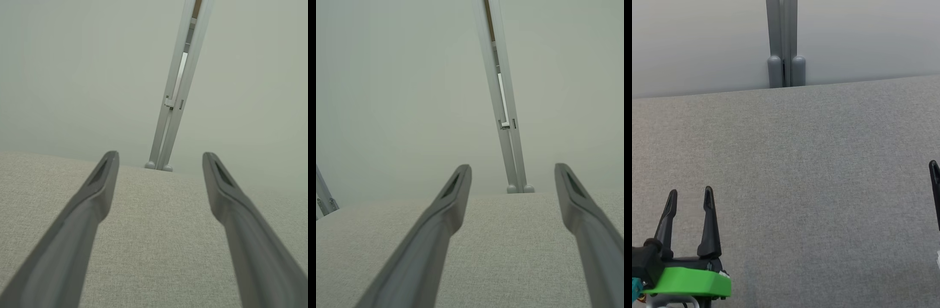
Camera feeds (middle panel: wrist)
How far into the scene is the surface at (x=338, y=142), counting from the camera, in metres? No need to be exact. Roughly 1.10 metres.
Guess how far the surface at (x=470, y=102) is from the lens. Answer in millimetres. Roughly 778 millimetres.
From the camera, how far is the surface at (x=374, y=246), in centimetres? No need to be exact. Roughly 44 centimetres.
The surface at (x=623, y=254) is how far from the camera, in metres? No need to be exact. Roughly 0.05 metres.
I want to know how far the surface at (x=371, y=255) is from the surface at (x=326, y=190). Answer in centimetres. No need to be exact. Roughly 102 centimetres.
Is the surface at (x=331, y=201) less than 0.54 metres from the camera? No.
